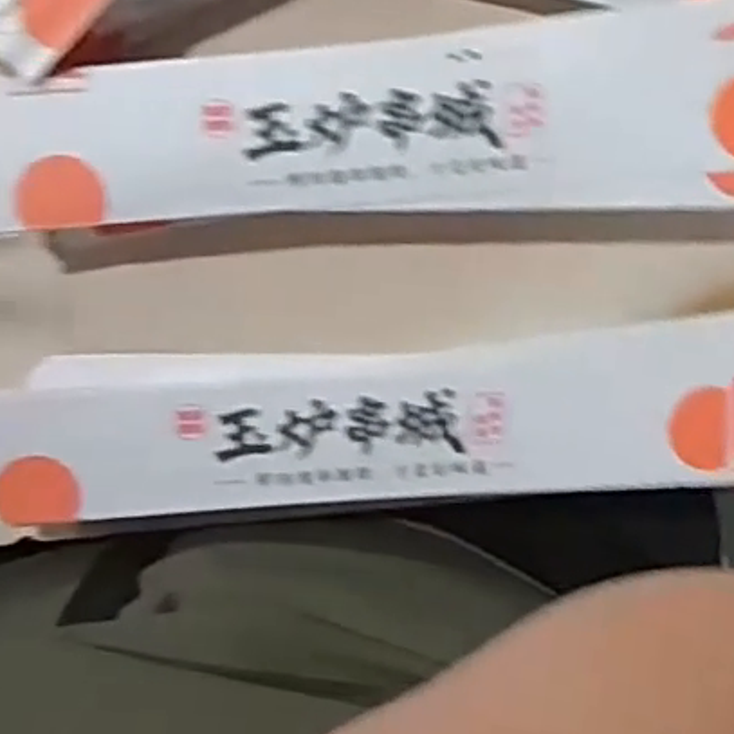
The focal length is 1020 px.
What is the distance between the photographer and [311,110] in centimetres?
36.3

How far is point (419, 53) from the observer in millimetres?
365

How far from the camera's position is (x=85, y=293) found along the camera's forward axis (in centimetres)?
42.3

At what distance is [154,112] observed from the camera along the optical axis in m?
0.36

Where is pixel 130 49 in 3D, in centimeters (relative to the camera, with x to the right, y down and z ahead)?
(-8.7, -11.6, 38.2)

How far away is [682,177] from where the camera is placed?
0.37 metres

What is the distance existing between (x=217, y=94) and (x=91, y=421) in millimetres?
125

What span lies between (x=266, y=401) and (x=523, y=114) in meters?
0.14

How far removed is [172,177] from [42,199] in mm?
45

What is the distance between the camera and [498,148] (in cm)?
36.7

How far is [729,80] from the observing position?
36.6cm

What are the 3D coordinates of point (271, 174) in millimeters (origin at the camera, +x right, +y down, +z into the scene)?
(-34, -68, 365)

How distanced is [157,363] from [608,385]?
0.17 meters

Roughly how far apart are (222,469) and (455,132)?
5.78 inches

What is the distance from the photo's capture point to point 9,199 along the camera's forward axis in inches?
14.13

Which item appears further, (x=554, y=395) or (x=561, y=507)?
(x=561, y=507)

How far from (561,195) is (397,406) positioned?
0.317 feet

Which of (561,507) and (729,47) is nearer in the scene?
(729,47)

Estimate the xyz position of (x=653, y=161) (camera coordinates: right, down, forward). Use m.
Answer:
(0.103, -0.074, 0.371)

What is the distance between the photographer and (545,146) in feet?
1.21
